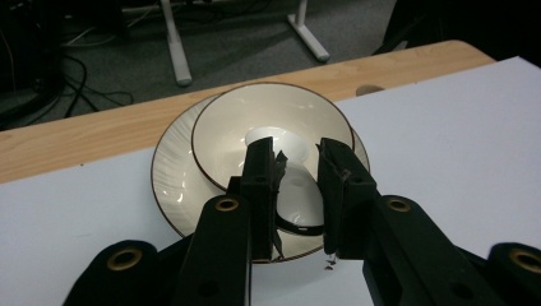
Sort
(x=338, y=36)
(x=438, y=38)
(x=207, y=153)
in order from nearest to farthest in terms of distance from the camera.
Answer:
(x=207, y=153)
(x=438, y=38)
(x=338, y=36)

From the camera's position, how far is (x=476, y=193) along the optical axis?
258 mm

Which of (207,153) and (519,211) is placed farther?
(519,211)

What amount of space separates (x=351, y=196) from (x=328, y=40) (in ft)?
5.913

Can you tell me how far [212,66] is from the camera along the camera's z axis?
1.464 m

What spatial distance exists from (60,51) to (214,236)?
180.6 cm

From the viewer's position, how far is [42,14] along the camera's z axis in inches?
53.38

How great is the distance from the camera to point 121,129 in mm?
316

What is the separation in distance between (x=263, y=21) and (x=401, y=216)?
6.410 feet

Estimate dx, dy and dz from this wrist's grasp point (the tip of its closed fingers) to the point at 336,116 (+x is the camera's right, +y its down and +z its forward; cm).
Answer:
(4.1, -3.6, 10.1)

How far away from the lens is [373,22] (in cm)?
187.0

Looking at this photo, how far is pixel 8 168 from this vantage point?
0.275 metres

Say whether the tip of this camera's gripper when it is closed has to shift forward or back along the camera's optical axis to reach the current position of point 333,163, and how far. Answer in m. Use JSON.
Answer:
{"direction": "back", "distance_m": 0.022}

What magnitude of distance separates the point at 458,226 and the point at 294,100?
17.8cm

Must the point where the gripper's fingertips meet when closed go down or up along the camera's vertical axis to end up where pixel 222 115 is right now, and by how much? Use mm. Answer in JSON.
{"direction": "up", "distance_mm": 38}

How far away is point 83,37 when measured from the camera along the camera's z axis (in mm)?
1585

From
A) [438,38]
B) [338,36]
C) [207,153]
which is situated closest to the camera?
[207,153]

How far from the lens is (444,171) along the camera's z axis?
0.896 feet

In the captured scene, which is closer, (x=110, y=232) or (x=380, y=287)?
(x=380, y=287)

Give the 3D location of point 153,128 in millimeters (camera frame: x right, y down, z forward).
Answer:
(-135, -29, 320)

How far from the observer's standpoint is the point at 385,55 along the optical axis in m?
0.444

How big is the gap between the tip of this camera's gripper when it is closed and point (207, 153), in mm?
107

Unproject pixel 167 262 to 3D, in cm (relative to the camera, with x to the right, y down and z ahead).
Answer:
(-2.4, 2.6, 6.5)

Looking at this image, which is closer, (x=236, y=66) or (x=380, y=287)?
(x=380, y=287)

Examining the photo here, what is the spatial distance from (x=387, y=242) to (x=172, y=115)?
0.314 meters

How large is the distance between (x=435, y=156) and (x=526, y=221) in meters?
0.090

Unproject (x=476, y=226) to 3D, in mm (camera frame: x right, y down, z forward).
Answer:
(178, 63, 237)
